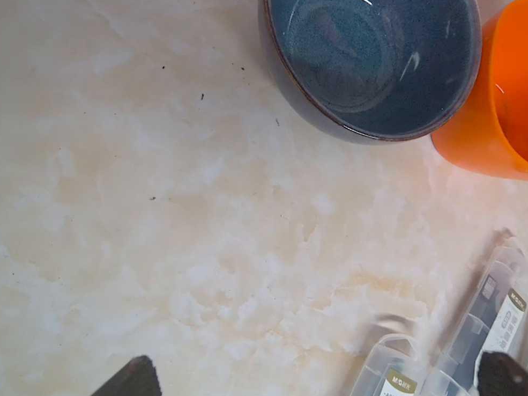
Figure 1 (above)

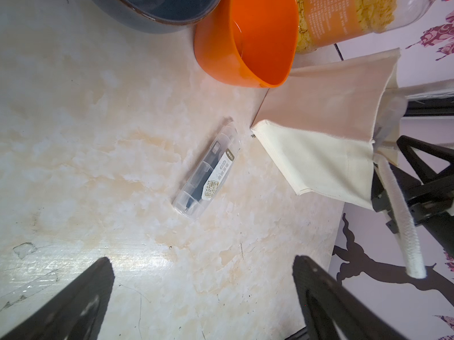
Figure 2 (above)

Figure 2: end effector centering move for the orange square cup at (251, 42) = 0.07 metres to the right / 0.11 metres up.
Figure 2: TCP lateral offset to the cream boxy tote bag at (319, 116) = 0.15 metres to the right.
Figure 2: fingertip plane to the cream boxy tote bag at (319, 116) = 0.18 metres.
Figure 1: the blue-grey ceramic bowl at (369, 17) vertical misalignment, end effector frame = 0.07 metres up.
